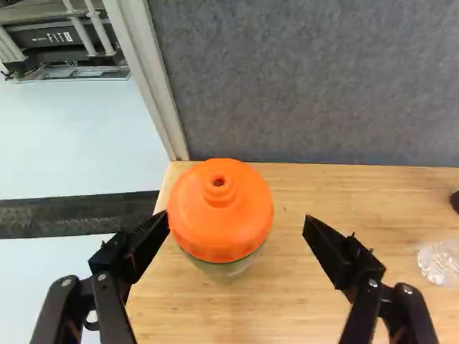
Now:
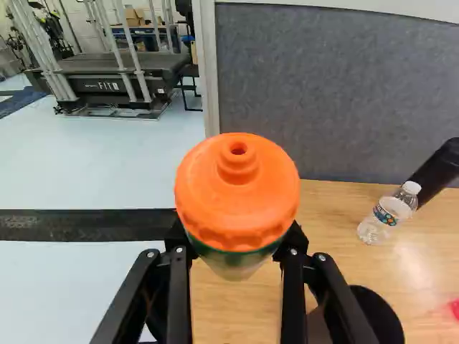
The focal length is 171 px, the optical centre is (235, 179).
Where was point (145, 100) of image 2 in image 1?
[107, 53]
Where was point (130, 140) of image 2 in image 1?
[95, 106]
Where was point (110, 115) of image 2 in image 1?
[68, 76]
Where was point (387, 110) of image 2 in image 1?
out of view
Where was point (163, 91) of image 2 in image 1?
hidden
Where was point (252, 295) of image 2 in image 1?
out of view
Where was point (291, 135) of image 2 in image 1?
[313, 87]
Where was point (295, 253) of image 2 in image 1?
on the gripper
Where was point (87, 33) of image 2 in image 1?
out of view
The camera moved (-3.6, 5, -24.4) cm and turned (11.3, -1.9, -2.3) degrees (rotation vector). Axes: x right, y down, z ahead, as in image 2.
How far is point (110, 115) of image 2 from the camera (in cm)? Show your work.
Same point in image 1: (68, 76)
Lens distortion: too large to triangulate
Depth by eye ≈ 257.8 cm
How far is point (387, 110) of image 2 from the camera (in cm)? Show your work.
Same point in image 1: out of view, so can't triangulate
Depth by eye ≈ 46.9 cm
